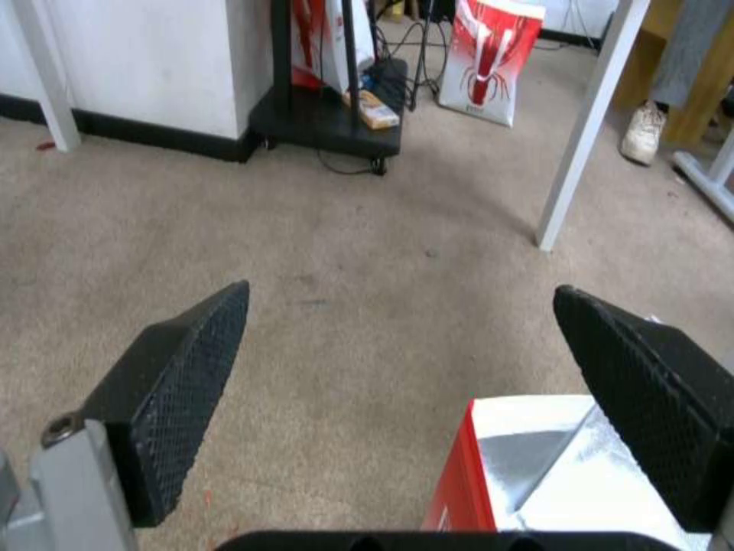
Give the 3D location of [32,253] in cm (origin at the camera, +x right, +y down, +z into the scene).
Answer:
(-63.7, -3.5, 68.8)

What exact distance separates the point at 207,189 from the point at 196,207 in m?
0.06

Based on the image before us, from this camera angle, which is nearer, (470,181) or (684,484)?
(684,484)

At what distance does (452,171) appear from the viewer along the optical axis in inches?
43.65

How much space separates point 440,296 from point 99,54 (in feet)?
3.05

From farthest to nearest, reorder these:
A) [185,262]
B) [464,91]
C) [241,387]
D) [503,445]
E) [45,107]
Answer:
1. [464,91]
2. [45,107]
3. [185,262]
4. [241,387]
5. [503,445]

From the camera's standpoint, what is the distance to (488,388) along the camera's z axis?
23.72 inches

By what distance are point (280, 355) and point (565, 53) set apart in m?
2.60

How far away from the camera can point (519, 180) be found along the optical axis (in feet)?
3.70

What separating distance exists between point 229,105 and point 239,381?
0.59 metres

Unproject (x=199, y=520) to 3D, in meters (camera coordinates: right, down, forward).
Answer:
(-0.198, 0.212, 0.426)

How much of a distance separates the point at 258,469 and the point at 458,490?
0.34m

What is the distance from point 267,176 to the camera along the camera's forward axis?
957 millimetres

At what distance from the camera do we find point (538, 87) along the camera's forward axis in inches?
70.45

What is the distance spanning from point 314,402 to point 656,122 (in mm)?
1495

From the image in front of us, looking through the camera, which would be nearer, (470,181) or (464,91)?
(470,181)

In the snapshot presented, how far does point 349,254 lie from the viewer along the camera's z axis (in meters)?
0.80

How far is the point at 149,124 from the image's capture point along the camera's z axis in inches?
37.87

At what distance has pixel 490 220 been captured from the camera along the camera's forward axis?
959 millimetres

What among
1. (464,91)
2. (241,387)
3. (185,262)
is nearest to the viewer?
(241,387)

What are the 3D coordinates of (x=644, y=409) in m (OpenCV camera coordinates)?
(0.063, 0.023, 0.084)

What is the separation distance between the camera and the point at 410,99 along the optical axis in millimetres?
1377

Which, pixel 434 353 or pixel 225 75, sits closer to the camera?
pixel 434 353
